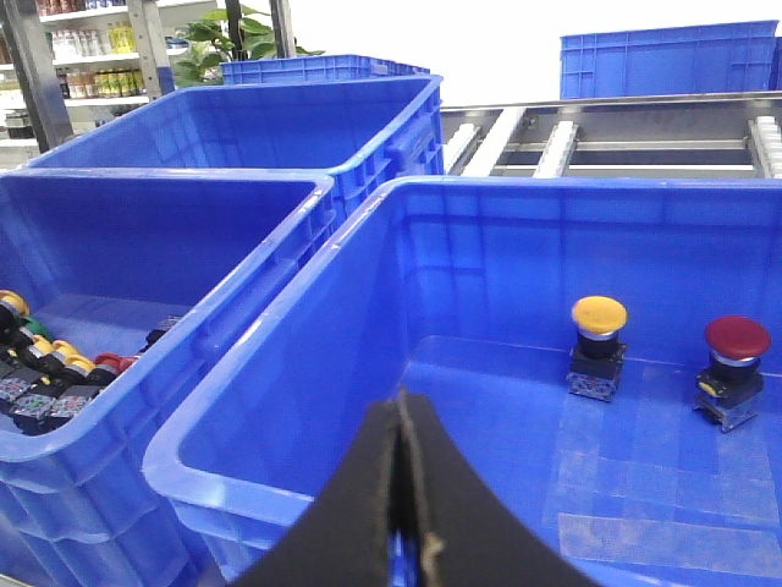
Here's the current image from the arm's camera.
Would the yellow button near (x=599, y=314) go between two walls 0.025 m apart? No
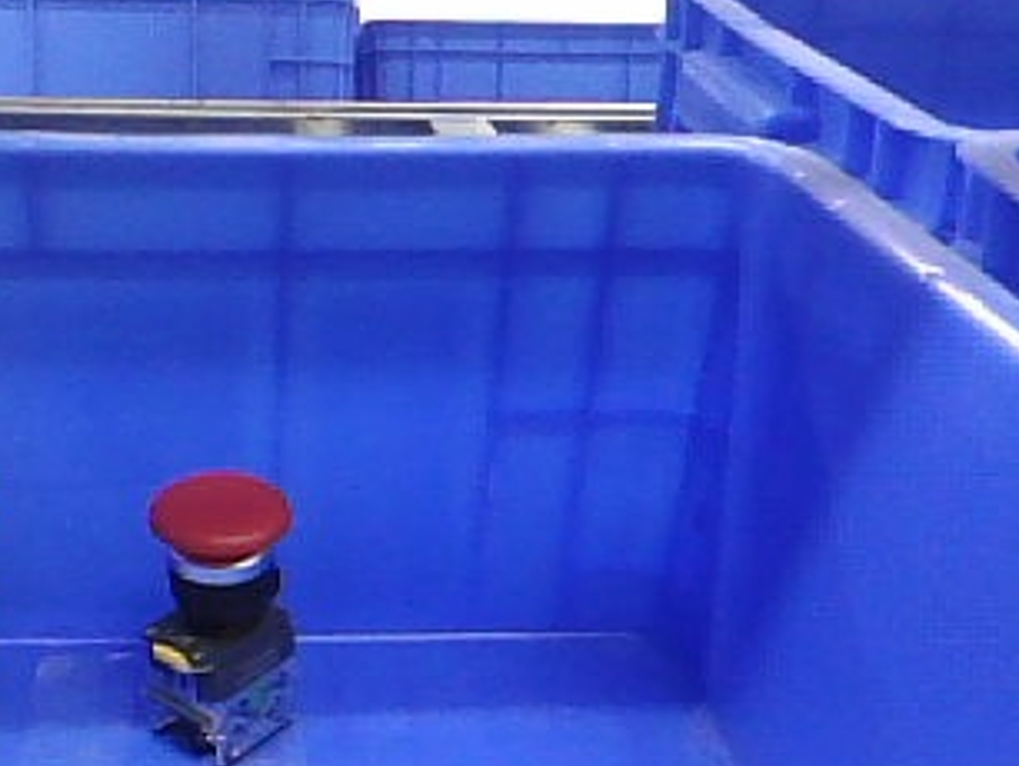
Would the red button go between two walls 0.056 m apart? Yes
